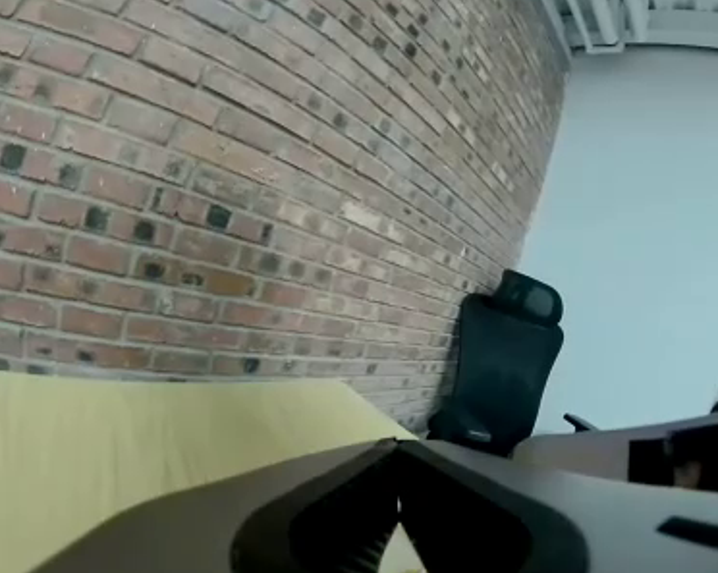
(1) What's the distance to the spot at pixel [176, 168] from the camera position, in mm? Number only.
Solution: 482
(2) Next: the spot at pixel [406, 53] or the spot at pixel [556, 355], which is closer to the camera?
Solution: spot at pixel [406, 53]
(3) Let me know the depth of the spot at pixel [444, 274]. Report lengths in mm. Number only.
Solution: 1037
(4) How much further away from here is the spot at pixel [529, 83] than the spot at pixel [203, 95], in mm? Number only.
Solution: 605
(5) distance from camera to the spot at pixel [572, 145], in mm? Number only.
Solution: 1275
